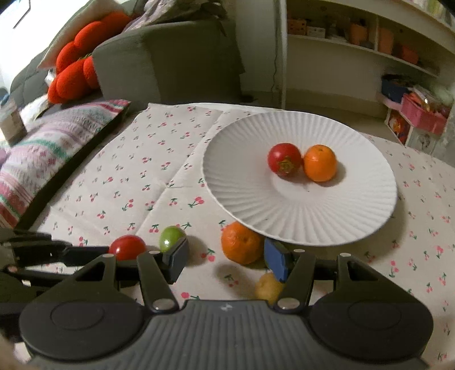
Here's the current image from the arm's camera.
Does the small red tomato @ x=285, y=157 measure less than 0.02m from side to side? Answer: no
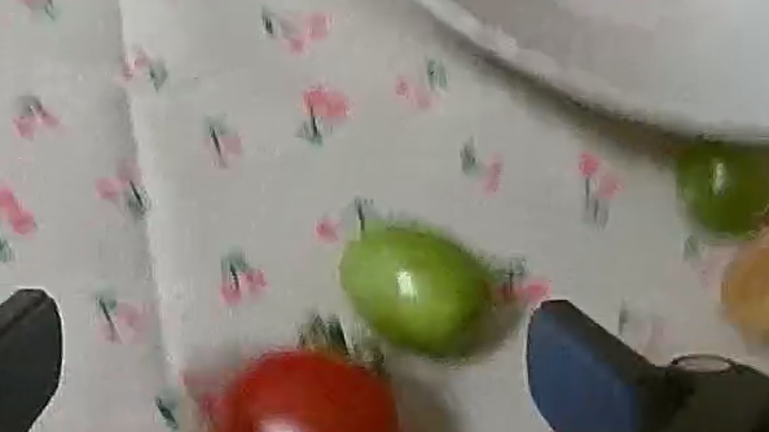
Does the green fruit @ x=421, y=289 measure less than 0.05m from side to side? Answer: yes
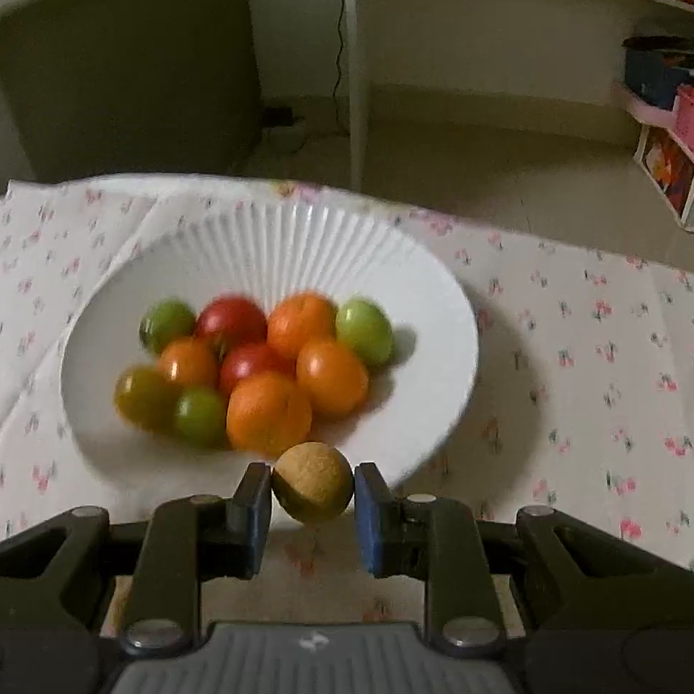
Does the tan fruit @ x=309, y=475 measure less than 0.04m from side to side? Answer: yes
